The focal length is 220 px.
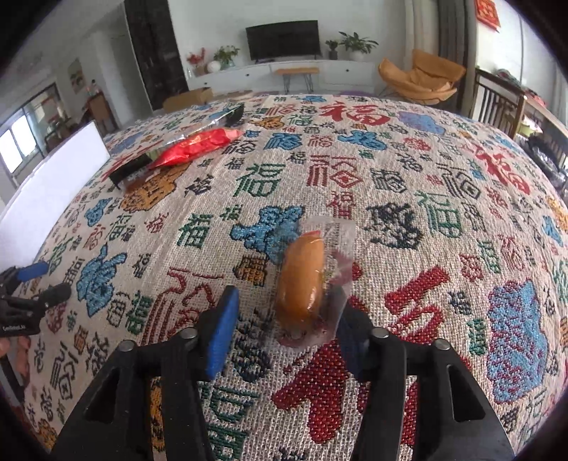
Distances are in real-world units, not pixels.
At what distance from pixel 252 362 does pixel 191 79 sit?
3.204 meters

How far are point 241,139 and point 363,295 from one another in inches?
9.55

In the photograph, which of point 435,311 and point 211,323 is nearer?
point 211,323

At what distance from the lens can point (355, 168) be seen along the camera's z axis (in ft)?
0.658

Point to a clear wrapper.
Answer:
(302, 280)

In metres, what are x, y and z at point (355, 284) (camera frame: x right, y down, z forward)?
(0.045, 0.030, 0.125)

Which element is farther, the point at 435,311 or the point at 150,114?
the point at 150,114

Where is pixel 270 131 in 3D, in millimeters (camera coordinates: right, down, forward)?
(-15, -143, 278)

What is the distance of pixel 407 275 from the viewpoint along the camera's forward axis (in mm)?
122

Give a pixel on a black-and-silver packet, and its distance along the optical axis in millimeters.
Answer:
(142, 165), 233 millimeters

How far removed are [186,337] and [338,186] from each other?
0.160 m

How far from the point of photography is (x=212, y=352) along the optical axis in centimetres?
6.8

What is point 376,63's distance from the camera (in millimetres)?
1697

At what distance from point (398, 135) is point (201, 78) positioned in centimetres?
295.8

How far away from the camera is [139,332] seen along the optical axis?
11.4cm

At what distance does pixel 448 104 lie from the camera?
132.0cm

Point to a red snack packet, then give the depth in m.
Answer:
[195, 147], 0.236 m

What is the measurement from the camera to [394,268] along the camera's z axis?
0.415 feet

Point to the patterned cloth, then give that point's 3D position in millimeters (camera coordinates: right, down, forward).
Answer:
(426, 198), at (130, -32, 163)

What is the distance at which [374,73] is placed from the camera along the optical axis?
5.857 ft

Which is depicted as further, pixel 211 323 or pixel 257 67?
pixel 257 67
